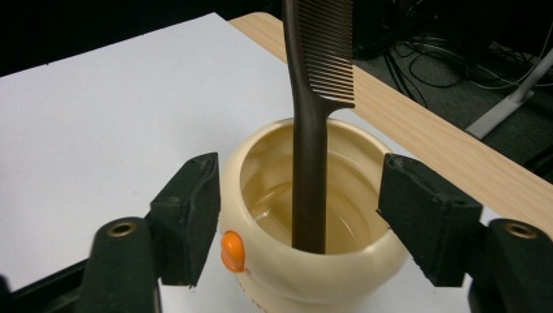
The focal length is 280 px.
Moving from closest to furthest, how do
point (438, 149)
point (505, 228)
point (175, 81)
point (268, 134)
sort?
point (505, 228) < point (268, 134) < point (438, 149) < point (175, 81)

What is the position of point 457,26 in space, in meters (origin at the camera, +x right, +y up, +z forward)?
(0.909, 0.652, 1.404)

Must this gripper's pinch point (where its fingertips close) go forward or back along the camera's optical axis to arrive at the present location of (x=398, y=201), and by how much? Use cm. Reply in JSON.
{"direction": "back", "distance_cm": 2.5}

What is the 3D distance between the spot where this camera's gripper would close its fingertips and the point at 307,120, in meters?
0.043

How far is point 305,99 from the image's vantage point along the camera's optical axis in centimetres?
14.3

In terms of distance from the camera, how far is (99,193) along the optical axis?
24.3 centimetres

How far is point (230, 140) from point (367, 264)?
0.197 meters

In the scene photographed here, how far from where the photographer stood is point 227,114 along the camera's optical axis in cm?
30.9

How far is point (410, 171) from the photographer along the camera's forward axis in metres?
0.085

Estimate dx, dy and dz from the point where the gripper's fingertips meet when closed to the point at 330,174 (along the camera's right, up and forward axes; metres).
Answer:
(0.030, -0.004, 0.089)

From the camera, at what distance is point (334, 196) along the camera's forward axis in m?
0.212

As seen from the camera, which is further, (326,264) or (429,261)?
(326,264)

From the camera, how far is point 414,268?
207mm

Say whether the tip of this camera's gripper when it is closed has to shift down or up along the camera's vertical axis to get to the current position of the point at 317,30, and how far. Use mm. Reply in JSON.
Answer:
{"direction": "up", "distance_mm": 78}

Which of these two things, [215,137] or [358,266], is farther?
[215,137]

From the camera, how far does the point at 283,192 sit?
217 millimetres

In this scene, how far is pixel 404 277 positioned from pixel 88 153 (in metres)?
0.296

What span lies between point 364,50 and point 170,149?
1452mm

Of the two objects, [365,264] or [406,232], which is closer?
[406,232]

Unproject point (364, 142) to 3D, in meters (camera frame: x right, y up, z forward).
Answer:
(0.051, 0.008, 0.161)

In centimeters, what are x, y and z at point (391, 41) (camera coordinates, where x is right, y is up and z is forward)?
(64.4, 64.1, 155.6)

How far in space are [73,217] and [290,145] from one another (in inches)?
7.44

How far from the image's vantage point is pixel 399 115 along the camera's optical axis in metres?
0.339

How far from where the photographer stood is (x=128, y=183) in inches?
9.85

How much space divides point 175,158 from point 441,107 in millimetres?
1357

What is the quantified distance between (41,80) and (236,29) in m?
0.259

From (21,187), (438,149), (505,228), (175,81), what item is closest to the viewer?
(505,228)
